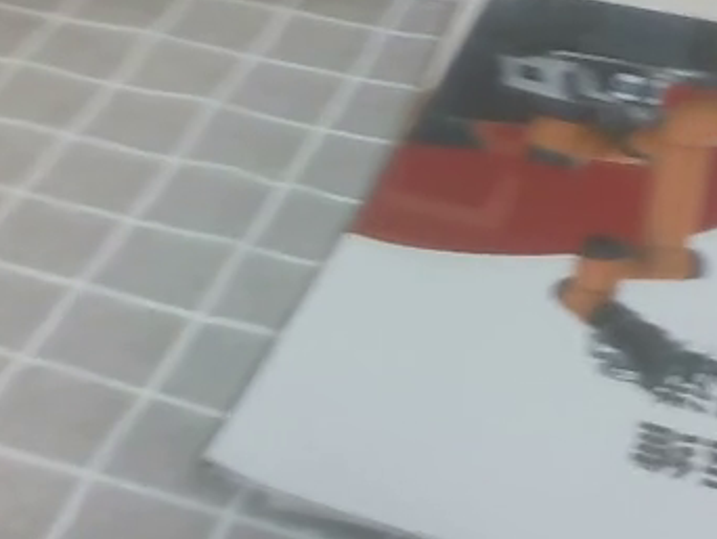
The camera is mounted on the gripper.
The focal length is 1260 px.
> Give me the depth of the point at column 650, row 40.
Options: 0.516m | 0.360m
0.516m
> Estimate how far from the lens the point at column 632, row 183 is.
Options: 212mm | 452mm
452mm
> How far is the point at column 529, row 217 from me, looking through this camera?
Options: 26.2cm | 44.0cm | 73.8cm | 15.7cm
44.0cm
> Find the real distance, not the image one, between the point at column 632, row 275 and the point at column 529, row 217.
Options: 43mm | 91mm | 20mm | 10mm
43mm
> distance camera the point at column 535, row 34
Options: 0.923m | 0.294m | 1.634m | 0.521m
0.521m
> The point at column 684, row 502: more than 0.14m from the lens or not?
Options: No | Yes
Yes
